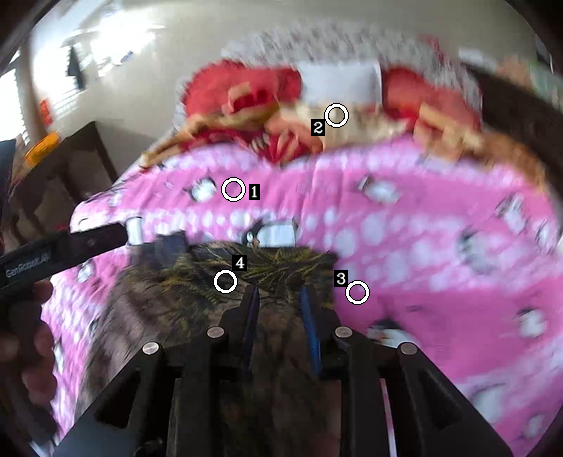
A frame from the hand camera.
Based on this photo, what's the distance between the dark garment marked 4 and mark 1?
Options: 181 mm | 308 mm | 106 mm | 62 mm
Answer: 106 mm
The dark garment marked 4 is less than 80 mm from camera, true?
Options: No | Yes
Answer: No
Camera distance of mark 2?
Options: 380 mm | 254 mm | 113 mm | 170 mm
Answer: 254 mm
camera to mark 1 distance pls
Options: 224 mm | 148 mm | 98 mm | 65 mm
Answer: 224 mm
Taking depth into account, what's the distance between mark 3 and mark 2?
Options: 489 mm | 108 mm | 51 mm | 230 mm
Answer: 230 mm
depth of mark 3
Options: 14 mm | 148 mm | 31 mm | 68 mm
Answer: 148 mm
